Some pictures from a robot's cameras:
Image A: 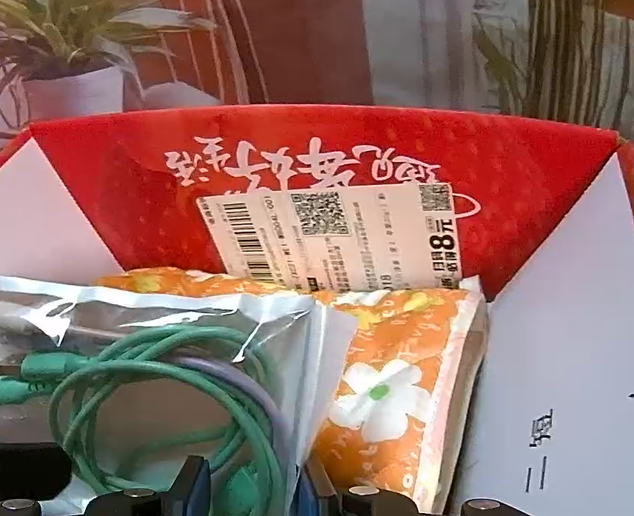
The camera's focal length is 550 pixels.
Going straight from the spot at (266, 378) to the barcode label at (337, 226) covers 14.4cm.
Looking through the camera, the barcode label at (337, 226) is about 27.8cm away.
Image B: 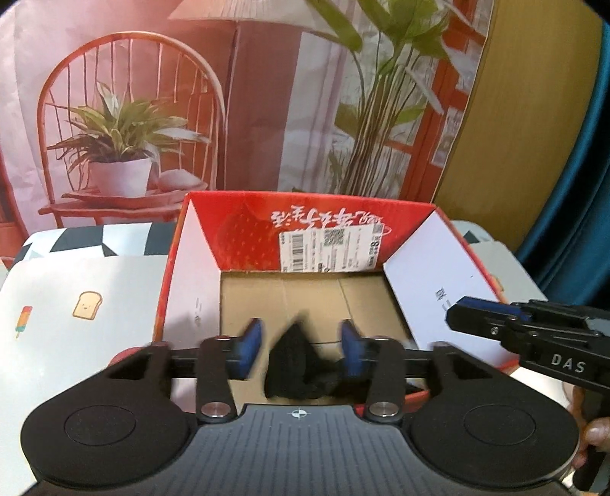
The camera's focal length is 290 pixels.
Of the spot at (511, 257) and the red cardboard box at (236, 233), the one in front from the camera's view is the red cardboard box at (236, 233).
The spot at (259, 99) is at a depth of 47.1cm.
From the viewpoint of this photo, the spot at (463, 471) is 3.4cm away.
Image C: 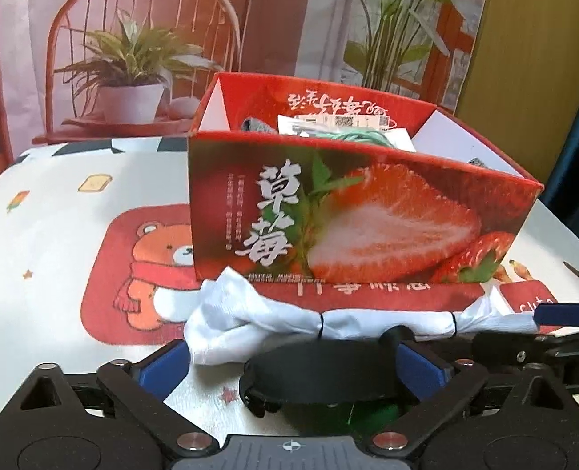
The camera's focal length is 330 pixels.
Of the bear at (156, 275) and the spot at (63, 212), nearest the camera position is the bear at (156, 275).
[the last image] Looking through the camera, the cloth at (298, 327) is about 21.3cm away.
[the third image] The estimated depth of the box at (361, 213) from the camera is 23.9cm.
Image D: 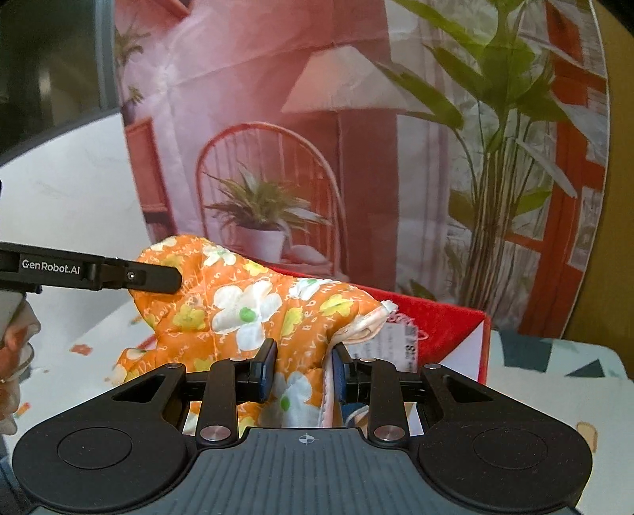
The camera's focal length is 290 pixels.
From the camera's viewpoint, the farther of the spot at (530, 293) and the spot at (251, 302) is the spot at (530, 293).
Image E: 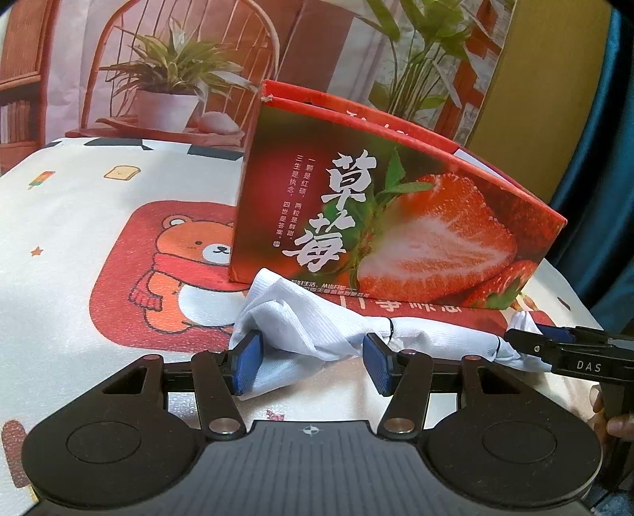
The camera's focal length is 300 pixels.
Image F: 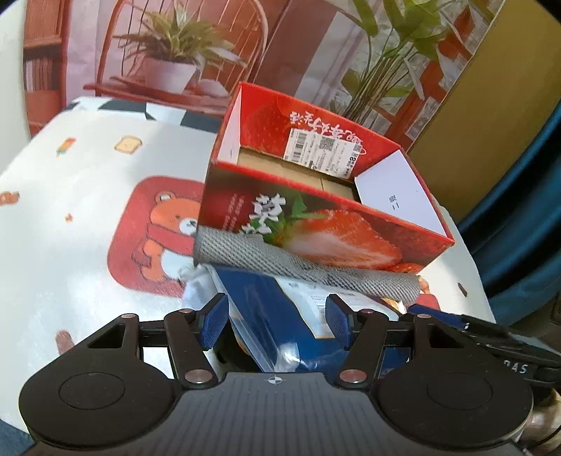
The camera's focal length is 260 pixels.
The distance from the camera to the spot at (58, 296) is 19.1cm.
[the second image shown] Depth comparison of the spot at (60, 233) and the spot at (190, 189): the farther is the spot at (190, 189).
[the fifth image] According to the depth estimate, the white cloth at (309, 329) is 14.0cm from the camera.
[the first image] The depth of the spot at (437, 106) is 53.0cm.
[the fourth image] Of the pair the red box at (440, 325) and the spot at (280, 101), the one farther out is the spot at (280, 101).
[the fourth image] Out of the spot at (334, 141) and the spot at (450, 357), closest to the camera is the spot at (450, 357).
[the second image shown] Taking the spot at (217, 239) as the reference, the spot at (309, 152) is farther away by 24.4cm.
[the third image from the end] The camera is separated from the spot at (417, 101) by 41.7cm.
